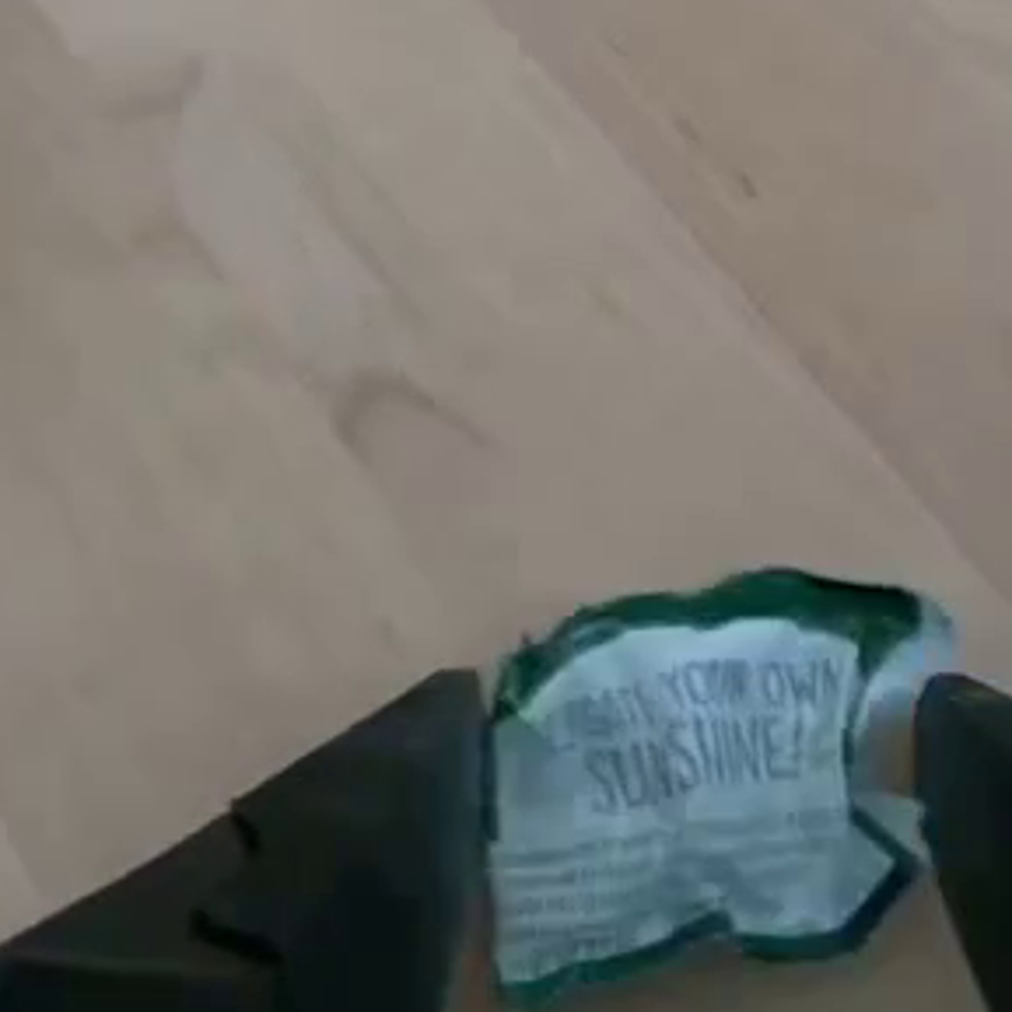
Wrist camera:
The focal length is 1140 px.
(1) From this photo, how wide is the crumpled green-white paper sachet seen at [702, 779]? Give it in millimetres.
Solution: About 37 mm, judging by the image.
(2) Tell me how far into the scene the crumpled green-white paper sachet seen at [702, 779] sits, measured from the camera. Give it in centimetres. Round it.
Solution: Around 9 cm.
